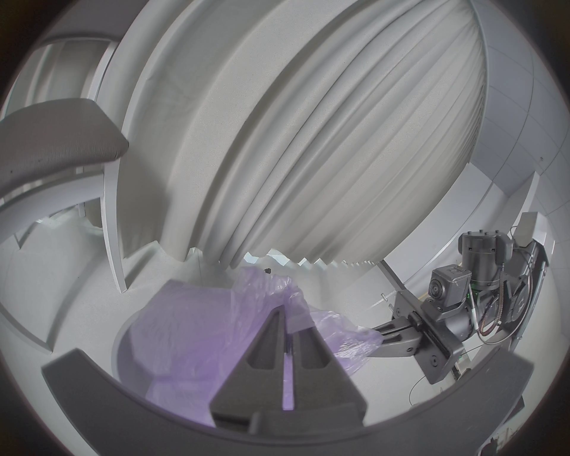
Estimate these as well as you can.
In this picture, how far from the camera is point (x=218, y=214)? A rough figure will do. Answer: About 0.51 m from the camera.
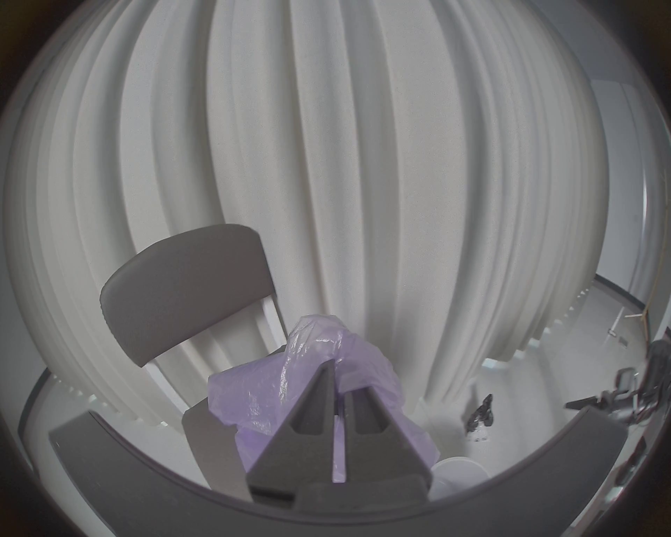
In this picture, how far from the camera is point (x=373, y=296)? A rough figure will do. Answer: About 0.34 m from the camera.
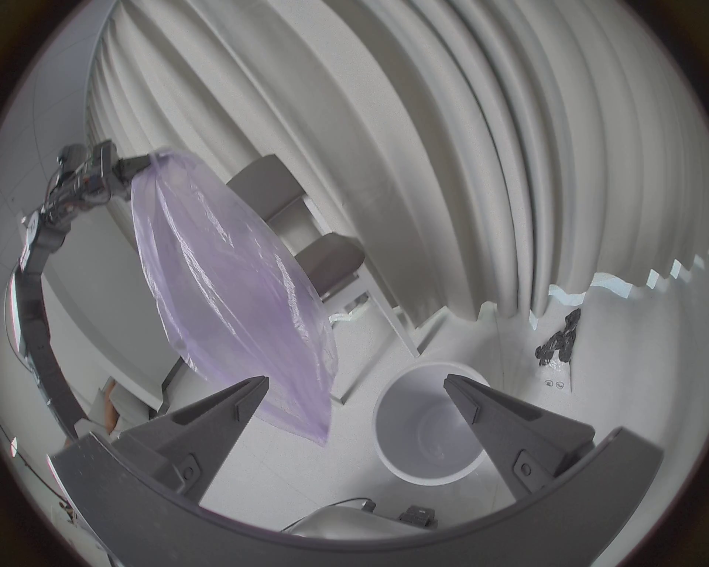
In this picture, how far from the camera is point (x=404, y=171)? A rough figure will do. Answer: About 0.39 m from the camera.
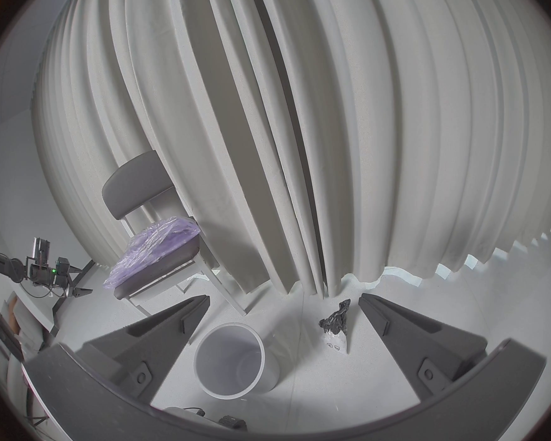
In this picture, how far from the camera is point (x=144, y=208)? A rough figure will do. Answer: About 0.77 m from the camera.
